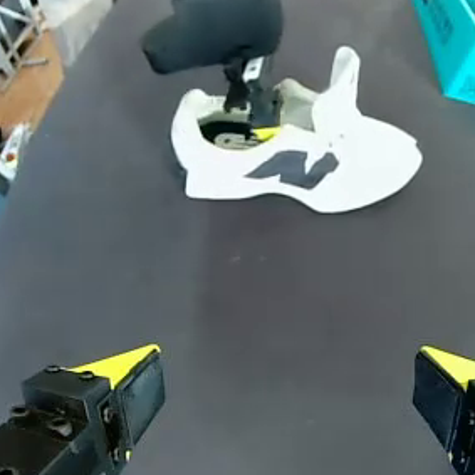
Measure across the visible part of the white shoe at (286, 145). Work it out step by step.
Actual size ~ 21.8 cm
Edges: (187, 174), (375, 121)
Size in the image = sqrt((375 - 187)**2 + (174 - 121)**2) = 195 px
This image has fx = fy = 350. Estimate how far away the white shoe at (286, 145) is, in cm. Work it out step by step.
Depth = focal length * actual size / size in the image = 350 * 21.8 / 195 = 39.1 cm
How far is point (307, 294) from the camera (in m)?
0.372
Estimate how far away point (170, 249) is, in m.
0.378
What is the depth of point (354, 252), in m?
0.396
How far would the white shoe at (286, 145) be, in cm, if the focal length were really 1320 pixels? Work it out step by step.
Depth = focal length * actual size / size in the image = 1320 * 21.8 / 195 = 147.6 cm
